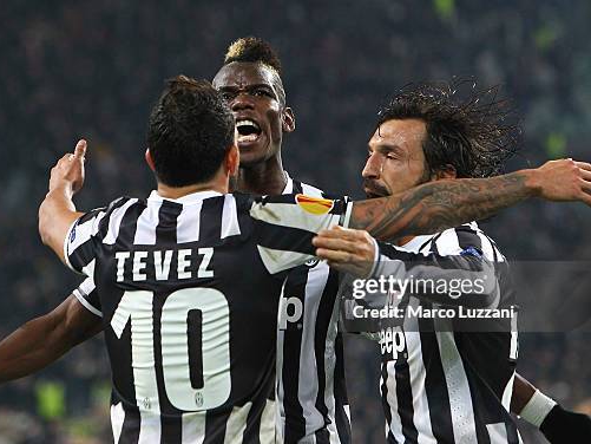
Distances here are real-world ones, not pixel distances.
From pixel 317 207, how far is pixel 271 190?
2279mm

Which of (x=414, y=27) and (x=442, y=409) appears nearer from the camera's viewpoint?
(x=442, y=409)

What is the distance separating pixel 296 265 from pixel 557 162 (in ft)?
2.60

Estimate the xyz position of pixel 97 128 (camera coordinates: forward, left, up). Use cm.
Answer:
(3145, 264, 125)

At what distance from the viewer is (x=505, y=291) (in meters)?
7.72

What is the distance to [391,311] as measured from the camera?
7.87 m

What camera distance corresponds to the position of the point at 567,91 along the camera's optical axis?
3435 cm

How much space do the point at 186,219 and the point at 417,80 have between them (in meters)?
26.2

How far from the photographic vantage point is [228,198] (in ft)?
21.9

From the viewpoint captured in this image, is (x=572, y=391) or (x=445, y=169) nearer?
(x=445, y=169)

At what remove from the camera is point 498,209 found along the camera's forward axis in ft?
21.9

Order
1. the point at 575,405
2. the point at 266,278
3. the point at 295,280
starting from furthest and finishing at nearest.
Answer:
the point at 575,405 → the point at 295,280 → the point at 266,278

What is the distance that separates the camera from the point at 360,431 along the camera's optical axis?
22.5 m

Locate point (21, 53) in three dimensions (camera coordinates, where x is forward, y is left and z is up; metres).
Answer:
(32.90, 3.82, 2.35)

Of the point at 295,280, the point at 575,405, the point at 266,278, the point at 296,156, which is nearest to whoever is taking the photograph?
the point at 266,278

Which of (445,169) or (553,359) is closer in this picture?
(445,169)

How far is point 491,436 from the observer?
25.2 ft

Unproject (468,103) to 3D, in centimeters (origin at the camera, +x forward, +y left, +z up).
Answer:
(910, -67, 46)

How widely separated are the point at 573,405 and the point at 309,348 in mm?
15332

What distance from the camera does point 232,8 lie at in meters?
34.1

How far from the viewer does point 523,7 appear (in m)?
35.6

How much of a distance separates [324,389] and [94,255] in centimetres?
147

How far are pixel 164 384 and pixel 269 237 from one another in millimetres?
508
